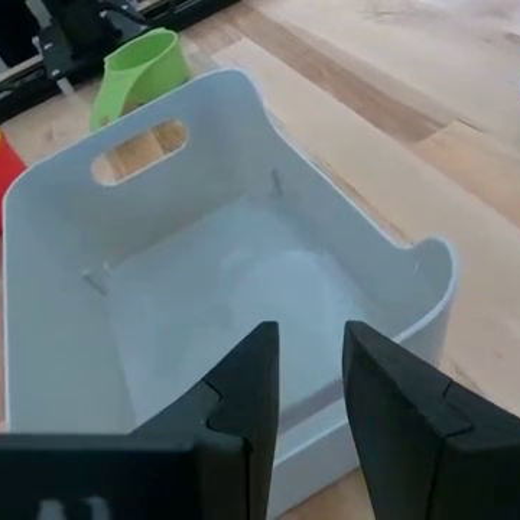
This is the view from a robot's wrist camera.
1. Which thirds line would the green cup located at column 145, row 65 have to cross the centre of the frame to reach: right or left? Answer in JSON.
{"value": "right"}
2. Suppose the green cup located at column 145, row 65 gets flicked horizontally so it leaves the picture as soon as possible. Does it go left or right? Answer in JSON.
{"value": "left"}
